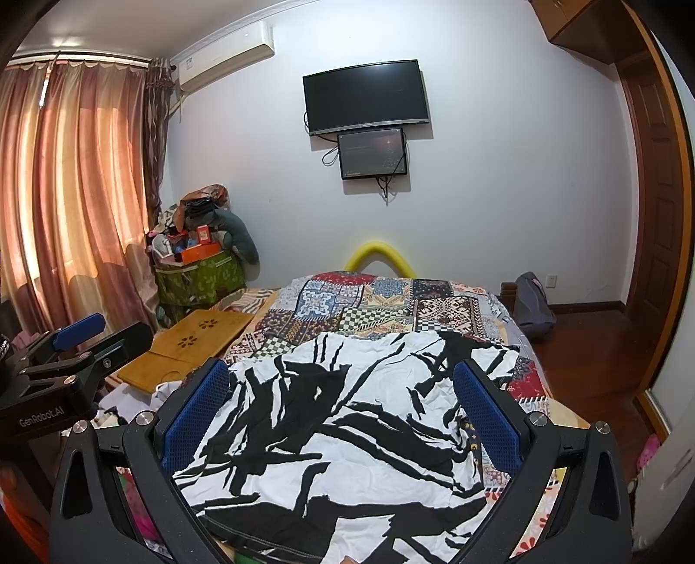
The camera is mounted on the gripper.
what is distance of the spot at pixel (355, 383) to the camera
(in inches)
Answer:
18.0 inches
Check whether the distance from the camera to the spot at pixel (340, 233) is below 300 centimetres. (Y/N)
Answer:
Y
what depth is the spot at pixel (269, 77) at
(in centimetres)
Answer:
141.5 centimetres
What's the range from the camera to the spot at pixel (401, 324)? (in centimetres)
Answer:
67.3 centimetres
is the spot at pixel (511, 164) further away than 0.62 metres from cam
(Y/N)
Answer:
Y
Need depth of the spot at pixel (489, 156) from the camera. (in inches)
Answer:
51.6 inches
